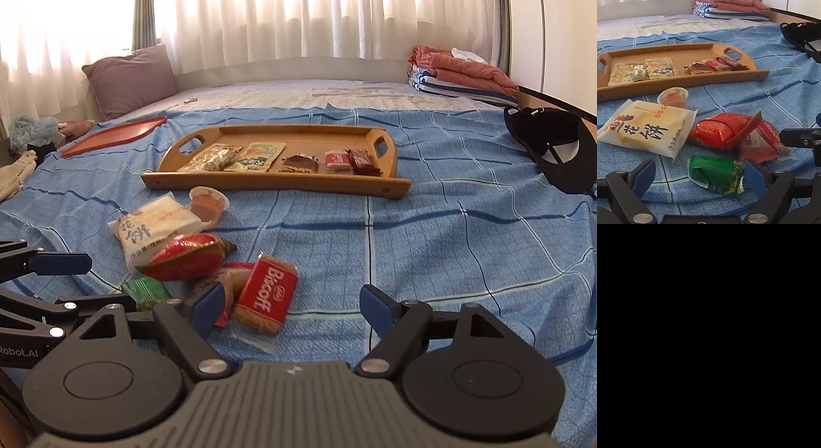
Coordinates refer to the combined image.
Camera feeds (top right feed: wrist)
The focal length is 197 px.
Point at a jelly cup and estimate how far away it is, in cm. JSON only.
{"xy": [674, 97], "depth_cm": 28.3}
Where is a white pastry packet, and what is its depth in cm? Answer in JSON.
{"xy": [648, 130], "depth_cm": 21.6}
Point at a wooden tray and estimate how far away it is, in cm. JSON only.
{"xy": [755, 75], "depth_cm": 40.5}
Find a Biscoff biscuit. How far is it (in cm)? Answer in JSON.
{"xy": [770, 132], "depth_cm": 23.7}
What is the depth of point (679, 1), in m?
1.524
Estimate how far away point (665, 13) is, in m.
1.543
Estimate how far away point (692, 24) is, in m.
1.077
